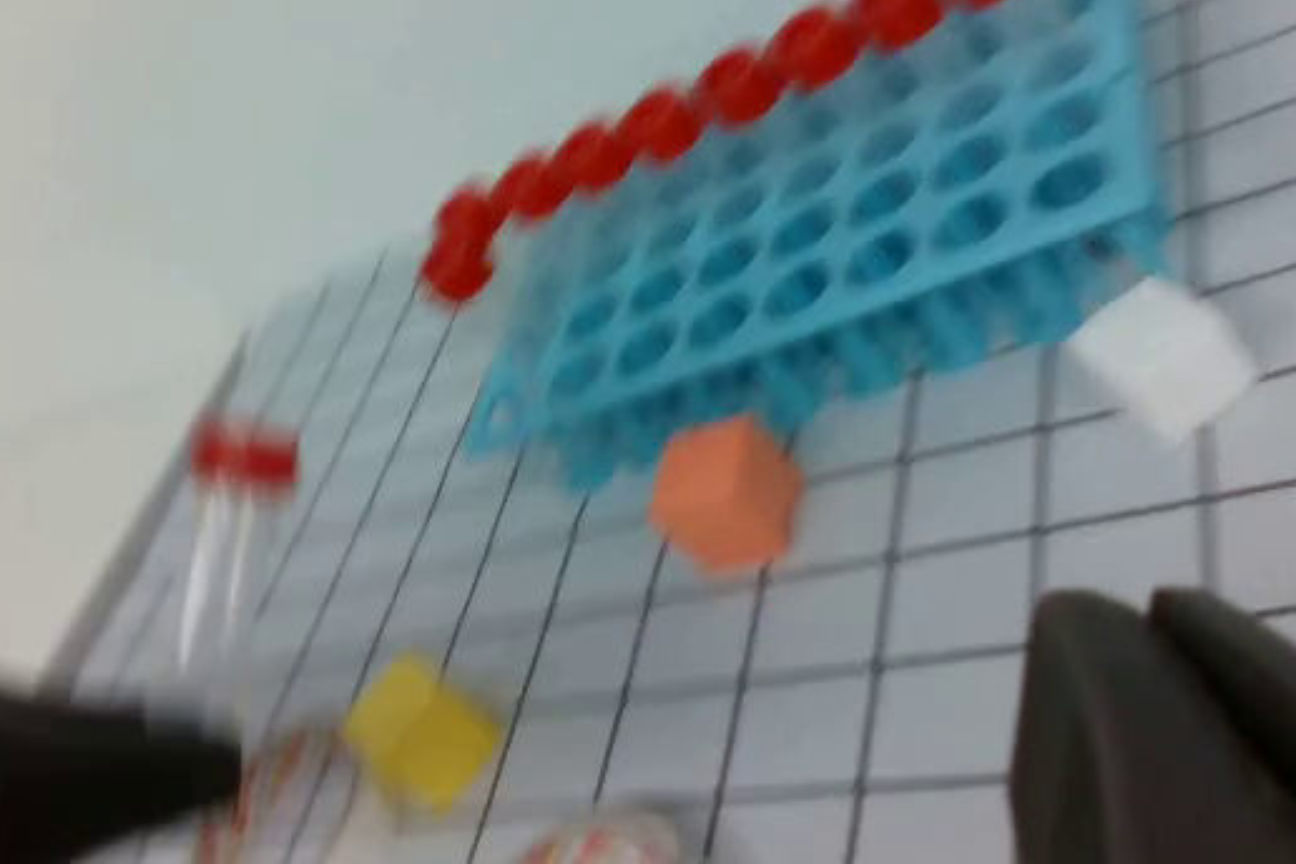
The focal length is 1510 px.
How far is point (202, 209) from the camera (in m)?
0.926
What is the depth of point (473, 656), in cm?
54.6
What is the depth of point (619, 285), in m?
0.558
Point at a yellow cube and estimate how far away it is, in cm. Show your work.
Position in the image: (413, 727)
Edge pixels: (367, 687), (471, 781)
Span in pixels = √((471 − 367)² + (781 − 687)²) = 140 px
Physical span ≈ 4.7 cm
Distance from the camera = focal length × physical span ÷ span in pixels = 1510 × 4.7 ÷ 140 = 50.7 cm
